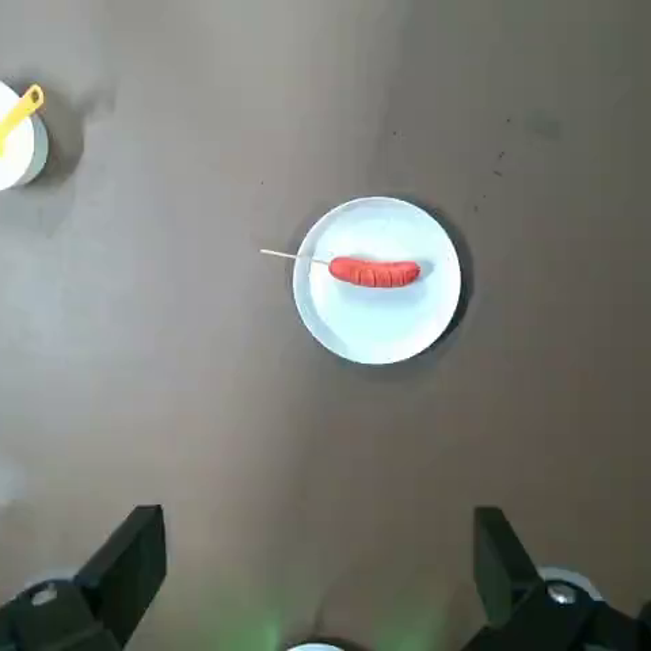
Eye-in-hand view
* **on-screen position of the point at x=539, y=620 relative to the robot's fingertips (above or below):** below
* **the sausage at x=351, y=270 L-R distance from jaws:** 0.7 centimeters to the right
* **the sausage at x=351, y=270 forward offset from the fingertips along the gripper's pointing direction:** 41.9 centimeters
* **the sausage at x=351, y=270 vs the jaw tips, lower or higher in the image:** higher
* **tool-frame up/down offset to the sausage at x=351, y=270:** 6.8 centimeters up
